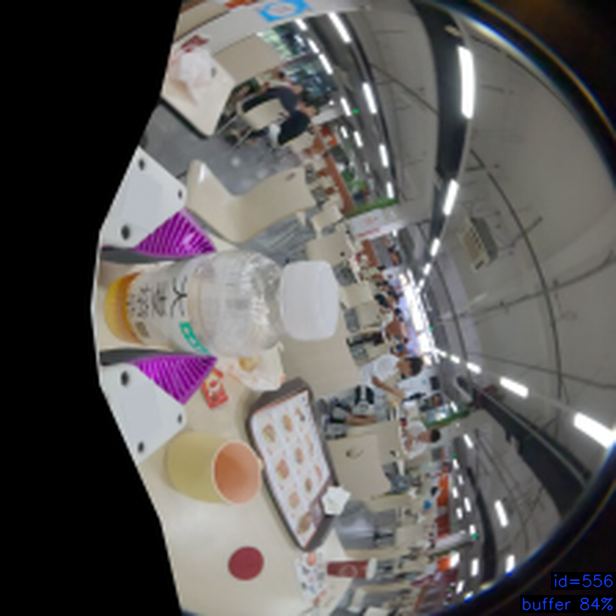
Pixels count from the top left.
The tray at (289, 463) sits 44 cm from the camera.
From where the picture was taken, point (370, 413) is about 231 cm away.
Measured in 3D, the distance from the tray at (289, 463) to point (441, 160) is 484 cm.
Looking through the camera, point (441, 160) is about 327 cm away.
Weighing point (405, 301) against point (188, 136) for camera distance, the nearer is point (188, 136).
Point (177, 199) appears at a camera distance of 9 cm.
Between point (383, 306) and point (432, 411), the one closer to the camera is point (383, 306).
